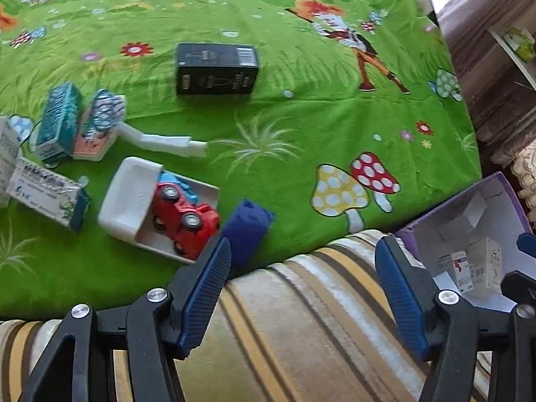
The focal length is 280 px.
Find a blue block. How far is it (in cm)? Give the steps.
Pixel: (247, 224)
Edge pixels: (224, 226), (260, 244)
Span in pixels = sqrt((260 - 224)**2 + (244 - 226)**2) = 40 px
Physical span ~ 2.9 cm
Distance from the camera = focal length * physical span / span in pixels = 280 * 2.9 / 40 = 20.3 cm
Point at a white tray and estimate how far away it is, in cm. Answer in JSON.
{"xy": [131, 201], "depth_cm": 17.5}
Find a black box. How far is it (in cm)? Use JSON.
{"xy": [216, 69], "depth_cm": 25.3}
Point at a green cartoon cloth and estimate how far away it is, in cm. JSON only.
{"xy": [306, 104], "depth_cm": 32.3}
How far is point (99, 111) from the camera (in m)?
0.175
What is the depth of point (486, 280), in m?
0.370
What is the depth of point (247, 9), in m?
0.395
